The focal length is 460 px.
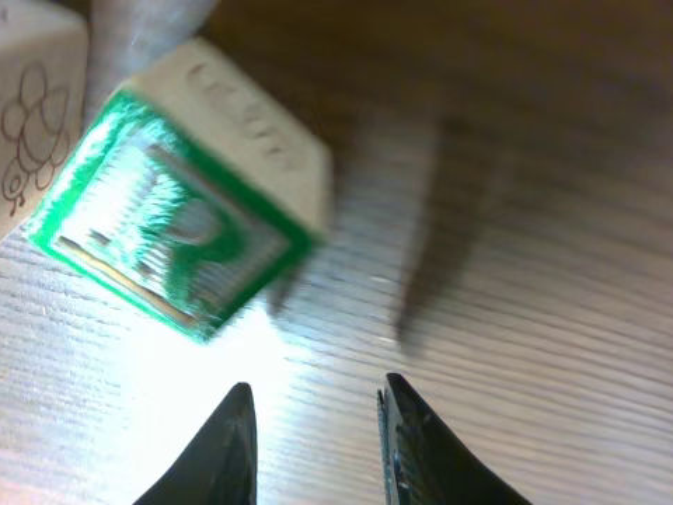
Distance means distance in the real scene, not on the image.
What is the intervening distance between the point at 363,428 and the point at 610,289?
71 mm

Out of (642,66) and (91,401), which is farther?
(91,401)

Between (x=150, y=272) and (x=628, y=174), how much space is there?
85 millimetres

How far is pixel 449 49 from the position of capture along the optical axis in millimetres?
74

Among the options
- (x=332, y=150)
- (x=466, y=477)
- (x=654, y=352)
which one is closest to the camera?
(x=466, y=477)

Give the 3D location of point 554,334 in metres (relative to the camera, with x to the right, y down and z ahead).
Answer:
(0.050, 0.019, 0.109)

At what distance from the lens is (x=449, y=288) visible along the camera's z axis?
3.98 inches

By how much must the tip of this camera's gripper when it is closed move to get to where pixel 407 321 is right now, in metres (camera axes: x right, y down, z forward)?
(0.023, -0.018, 0.011)

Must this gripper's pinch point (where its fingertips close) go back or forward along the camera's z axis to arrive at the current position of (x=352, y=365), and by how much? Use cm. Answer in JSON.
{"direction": "forward", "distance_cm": 1.9}

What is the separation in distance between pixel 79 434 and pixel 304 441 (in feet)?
0.222

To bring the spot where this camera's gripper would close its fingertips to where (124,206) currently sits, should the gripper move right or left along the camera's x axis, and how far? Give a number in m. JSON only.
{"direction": "left", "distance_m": 0.020}

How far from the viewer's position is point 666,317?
0.348 ft

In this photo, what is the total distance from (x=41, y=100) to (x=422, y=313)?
0.273 feet

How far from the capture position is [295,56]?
0.074 meters

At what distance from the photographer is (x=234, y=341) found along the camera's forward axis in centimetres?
11.0

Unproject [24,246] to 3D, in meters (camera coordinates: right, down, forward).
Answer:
(-0.068, -0.001, 0.094)

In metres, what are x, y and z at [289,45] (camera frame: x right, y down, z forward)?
(-0.008, -0.034, 0.073)

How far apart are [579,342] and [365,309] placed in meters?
0.052

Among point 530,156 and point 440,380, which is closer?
point 530,156

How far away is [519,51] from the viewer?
0.244 feet

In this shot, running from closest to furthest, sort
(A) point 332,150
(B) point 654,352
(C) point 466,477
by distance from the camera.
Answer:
(C) point 466,477 → (A) point 332,150 → (B) point 654,352

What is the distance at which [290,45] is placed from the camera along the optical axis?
0.240ft

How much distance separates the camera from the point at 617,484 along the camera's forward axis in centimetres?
14.3

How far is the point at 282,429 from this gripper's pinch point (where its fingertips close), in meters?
0.038

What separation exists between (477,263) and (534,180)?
0.066 ft

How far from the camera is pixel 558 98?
7.9 centimetres

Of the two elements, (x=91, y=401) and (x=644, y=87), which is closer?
(x=644, y=87)
